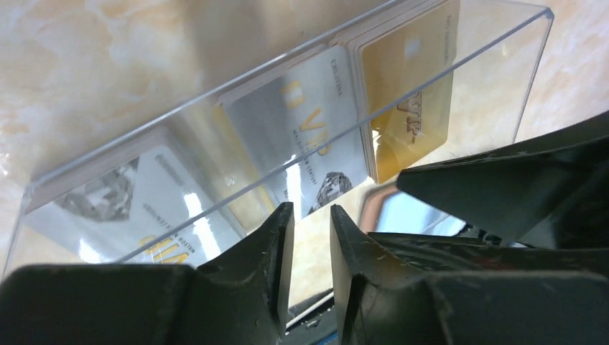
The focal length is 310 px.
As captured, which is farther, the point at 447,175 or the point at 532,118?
the point at 532,118

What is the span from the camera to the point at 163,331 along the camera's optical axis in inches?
1.26

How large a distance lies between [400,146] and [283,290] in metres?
0.100

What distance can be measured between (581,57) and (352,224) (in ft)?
0.979

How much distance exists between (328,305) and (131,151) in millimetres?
258

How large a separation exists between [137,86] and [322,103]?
0.074 meters

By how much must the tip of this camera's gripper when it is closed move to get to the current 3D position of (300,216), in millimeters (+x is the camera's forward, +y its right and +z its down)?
(31, -5, 6)

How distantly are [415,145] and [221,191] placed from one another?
111mm

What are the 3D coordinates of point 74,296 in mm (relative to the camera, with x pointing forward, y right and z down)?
(31, -24, 13)

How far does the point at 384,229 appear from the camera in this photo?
0.837 feet

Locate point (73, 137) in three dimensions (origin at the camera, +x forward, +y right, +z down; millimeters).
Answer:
(114, -87, -13)

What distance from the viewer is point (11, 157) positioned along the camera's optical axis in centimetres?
10.8

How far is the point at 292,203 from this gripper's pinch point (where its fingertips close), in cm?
1.1

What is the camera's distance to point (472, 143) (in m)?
0.263

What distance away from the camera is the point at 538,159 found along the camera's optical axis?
4.49 inches

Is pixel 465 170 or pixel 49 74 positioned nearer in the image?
pixel 49 74

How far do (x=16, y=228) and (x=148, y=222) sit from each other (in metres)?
0.050

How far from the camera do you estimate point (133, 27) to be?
0.103 meters

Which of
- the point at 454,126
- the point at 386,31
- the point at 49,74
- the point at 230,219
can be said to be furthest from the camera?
the point at 454,126

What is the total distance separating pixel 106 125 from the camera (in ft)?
0.383

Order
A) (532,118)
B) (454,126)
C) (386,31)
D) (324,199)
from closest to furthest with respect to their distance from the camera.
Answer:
(386,31), (324,199), (454,126), (532,118)

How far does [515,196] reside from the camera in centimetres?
12.8

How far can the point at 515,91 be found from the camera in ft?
0.817

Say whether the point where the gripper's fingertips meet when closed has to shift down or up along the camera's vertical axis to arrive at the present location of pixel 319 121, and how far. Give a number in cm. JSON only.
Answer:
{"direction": "up", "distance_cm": 4.3}

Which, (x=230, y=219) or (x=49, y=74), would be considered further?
(x=230, y=219)

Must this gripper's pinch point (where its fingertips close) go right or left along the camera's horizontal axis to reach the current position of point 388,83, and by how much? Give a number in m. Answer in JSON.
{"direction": "right", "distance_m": 0.036}

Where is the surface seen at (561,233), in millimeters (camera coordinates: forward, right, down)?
(128, 105, 25)
